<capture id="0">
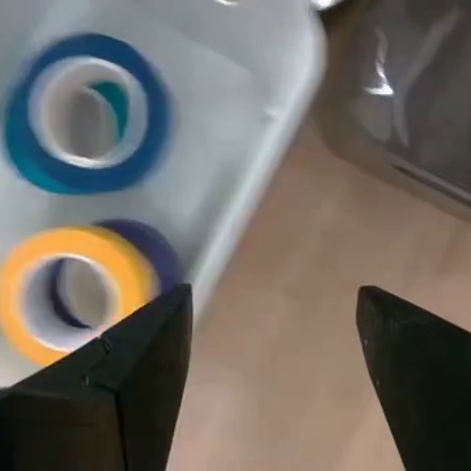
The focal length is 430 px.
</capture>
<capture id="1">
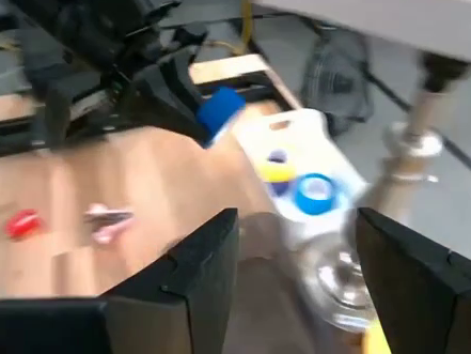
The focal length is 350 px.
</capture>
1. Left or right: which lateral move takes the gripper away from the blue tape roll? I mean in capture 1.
left
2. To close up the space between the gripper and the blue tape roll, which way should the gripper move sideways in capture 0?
left
